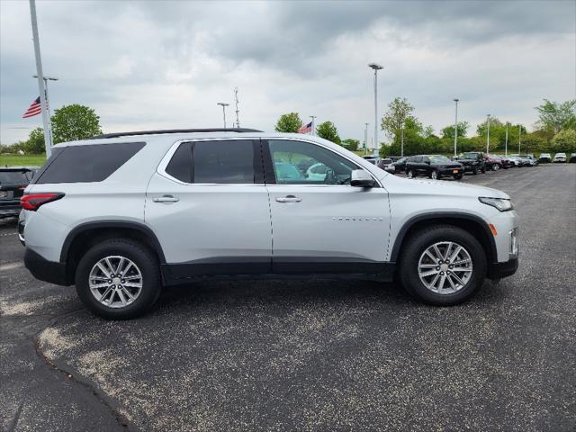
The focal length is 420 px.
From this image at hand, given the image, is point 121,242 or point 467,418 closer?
point 467,418

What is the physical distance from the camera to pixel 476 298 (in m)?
4.44

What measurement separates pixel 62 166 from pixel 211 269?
6.02 ft

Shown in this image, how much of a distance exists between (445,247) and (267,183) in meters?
1.88

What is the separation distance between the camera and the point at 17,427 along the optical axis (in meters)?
2.49

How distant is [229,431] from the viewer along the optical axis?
7.86ft

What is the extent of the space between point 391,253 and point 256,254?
4.28ft

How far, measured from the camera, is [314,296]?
15.4 ft

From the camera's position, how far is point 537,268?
560cm

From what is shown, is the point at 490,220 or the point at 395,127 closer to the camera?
the point at 490,220

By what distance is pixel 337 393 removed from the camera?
108 inches

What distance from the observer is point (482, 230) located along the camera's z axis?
13.6ft

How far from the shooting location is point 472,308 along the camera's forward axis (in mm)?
4172

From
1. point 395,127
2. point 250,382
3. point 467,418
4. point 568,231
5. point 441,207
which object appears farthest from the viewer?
point 395,127

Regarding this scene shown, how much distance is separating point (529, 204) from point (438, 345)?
11.8 metres

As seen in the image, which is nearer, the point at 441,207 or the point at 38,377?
the point at 38,377

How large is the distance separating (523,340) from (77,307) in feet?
14.5

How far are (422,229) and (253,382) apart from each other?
2257 millimetres

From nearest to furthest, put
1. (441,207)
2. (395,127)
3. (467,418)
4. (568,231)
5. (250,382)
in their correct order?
1. (467,418)
2. (250,382)
3. (441,207)
4. (568,231)
5. (395,127)

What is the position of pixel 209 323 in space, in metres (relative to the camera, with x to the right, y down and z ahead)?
(-0.75, 1.03, 3.99)

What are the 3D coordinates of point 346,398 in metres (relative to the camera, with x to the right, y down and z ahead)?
(0.37, 1.17, 2.69)

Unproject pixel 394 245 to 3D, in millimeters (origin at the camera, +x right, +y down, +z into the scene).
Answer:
(1036, 284, 4066)

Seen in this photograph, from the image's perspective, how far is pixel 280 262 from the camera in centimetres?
407
